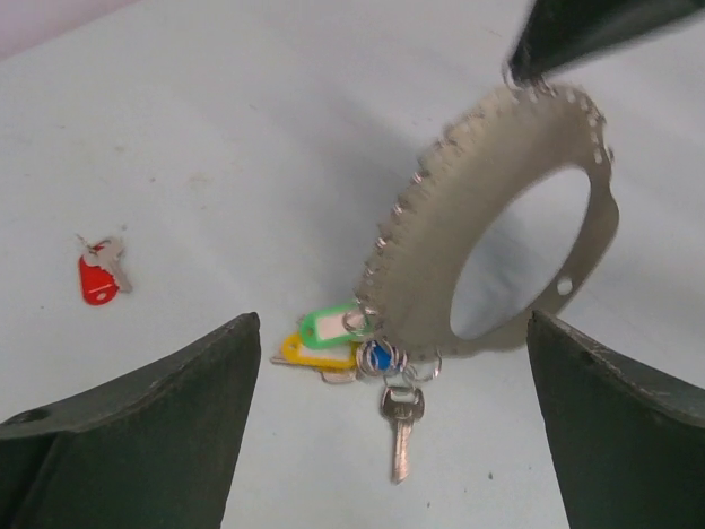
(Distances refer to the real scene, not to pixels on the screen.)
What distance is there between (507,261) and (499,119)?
5.25 inches

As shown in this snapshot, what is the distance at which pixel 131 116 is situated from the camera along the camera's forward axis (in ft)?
1.436

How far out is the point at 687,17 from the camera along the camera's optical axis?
6.20 inches

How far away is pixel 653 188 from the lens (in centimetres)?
34.6

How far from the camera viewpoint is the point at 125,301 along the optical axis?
1.098 ft

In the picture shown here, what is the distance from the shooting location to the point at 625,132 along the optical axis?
0.379 meters

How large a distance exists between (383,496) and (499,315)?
128mm

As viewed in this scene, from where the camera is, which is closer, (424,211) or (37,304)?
(424,211)

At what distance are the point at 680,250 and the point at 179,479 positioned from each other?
0.343 m

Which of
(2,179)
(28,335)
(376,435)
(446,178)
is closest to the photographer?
(446,178)

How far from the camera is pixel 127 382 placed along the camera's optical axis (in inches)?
3.79

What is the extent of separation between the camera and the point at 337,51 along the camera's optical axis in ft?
1.536

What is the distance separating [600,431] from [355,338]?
21.0 centimetres

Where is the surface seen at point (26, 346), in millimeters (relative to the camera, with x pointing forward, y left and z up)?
(323, 202, -51)

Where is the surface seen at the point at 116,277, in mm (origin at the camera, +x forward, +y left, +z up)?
(341, 156, -9)

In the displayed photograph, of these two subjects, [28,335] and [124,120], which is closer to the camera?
[28,335]

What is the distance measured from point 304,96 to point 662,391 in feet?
1.331

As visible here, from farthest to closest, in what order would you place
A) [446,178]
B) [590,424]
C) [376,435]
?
[376,435], [446,178], [590,424]

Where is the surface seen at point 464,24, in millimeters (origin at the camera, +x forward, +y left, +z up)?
(478, -114, 241)

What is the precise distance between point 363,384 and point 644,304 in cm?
18.7

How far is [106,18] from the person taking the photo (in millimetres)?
529

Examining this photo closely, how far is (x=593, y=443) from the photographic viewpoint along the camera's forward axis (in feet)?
0.314

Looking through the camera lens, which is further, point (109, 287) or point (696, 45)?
point (696, 45)
